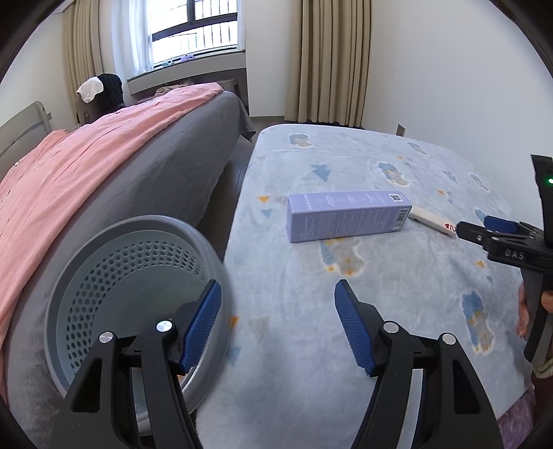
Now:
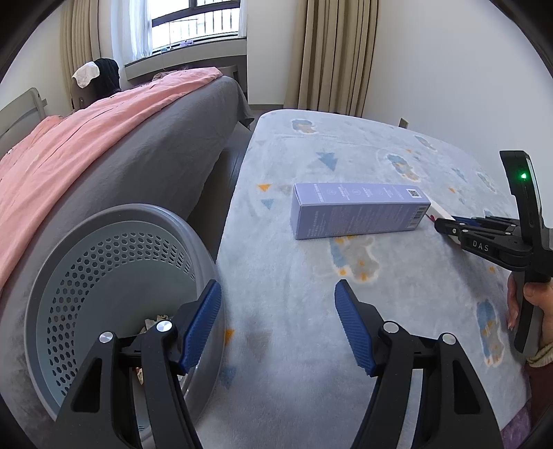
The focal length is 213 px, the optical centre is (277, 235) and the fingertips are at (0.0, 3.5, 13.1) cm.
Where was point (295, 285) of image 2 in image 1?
[289, 280]
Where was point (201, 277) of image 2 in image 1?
[211, 277]
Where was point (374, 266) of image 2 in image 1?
[360, 263]
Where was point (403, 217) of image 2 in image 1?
[386, 219]
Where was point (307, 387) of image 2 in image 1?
[299, 363]
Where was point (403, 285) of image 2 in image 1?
[386, 279]
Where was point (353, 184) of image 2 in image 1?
[341, 193]
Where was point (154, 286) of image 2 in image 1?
[166, 289]
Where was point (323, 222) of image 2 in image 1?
[313, 227]
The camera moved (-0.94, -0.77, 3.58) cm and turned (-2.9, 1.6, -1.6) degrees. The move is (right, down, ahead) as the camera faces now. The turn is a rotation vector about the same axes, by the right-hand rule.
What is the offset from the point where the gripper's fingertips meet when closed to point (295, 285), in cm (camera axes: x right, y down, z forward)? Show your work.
Same point in image 1: (289, 280)
Lens distortion: small
Without the rotation = (289, 280) rotated by (2.9, -1.6, 1.6) degrees = (282, 269)
Parallax in y = 269 − 285 = -16 px
Pixels from centre = 269 − 235 = 34 px
Depth = (focal length × move down − pixels from centre × move ahead) / parallax = (213 × (-0.77) − 34 × 3.58) / (-16) = (-164.01 − 121.72) / (-16) = -285.73 / (-16) = 17.9 cm
Right of the camera = (x − centre x) × depth / focal length = (295 − 277) × 17.9 / 213 = 1.5 cm
Down from the camera = (y − centre y) × depth / focal length = (285 − 235) × 17.9 / 213 = 4.2 cm
Offset = (right, down, depth) − fingertips = (1.5, 4.2, 17.9) − (0.0, 3.5, 13.1) = (1.5, 0.7, 4.8) cm
If I closed now, would that point be between the fingertips? no
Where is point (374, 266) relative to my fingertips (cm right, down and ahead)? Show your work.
Same point in image 1: (360, 263)
Lens distortion: too large to triangulate
Estimated depth ≈ 18.5 cm
Right of the camera ≈ 9.1 cm
Down from the camera ≈ 2.9 cm
Offset = (right, down, depth) − fingertips = (9.1, 2.9, 18.5) − (0.0, 3.5, 13.1) = (9.1, -0.6, 5.4) cm
If I closed now, would that point be between the fingertips? no
